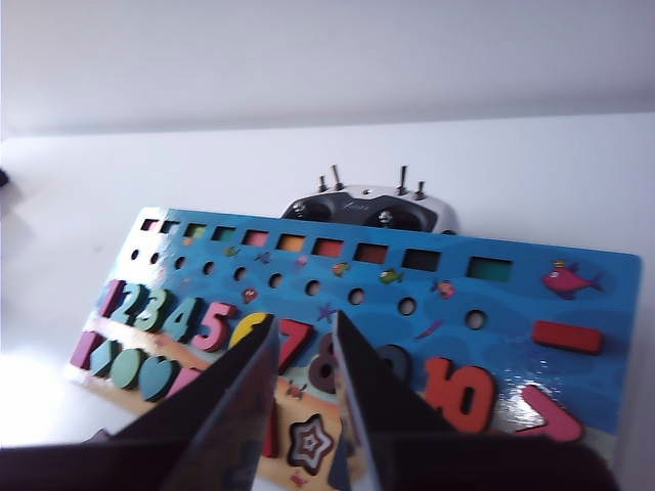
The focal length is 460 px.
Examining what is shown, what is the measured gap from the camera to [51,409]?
41.0cm

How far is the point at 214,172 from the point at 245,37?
182mm

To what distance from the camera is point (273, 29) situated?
1.911 ft

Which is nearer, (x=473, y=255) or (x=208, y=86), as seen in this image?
(x=473, y=255)

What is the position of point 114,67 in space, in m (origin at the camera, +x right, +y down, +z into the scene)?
(-0.353, -0.285, 0.753)

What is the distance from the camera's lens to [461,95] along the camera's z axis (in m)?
0.56

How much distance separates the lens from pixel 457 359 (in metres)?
0.27

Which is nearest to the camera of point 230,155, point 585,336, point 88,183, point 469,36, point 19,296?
point 585,336

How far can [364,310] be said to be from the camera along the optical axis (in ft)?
1.03

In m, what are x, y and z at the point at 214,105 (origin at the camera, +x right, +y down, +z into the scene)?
(-0.188, -0.218, 0.737)

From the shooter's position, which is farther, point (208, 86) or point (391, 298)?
point (208, 86)

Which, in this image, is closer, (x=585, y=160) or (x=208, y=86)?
(x=585, y=160)

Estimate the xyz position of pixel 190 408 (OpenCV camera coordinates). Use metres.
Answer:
(-0.022, 0.026, 0.074)

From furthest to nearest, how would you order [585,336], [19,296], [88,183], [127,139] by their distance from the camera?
[127,139] → [88,183] → [19,296] → [585,336]

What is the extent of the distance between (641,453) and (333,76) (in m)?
0.51

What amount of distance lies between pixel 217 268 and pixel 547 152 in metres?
0.34

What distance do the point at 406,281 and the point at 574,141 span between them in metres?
0.27

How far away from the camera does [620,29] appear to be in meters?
0.43

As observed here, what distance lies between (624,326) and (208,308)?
11.37 inches

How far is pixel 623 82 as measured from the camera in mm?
468

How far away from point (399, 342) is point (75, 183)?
2.240ft

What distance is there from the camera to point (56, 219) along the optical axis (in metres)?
0.69

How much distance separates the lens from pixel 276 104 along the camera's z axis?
68.3 cm
